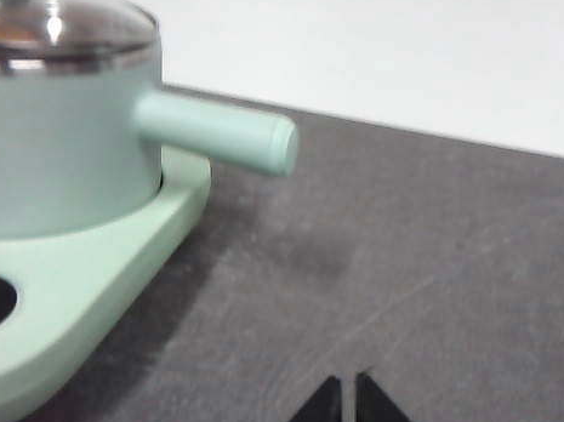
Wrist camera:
Query: Let's figure out how wide the pot handle is. Use millimetres. Format: JSON
Result: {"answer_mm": 30}
Query: depth from camera for the pot handle
Use millimetres. Format: JSON
Result: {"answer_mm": 281}
Query: Need to know how long the pot handle is before moving on. Use millimetres. Format: JSON
Result: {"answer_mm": 86}
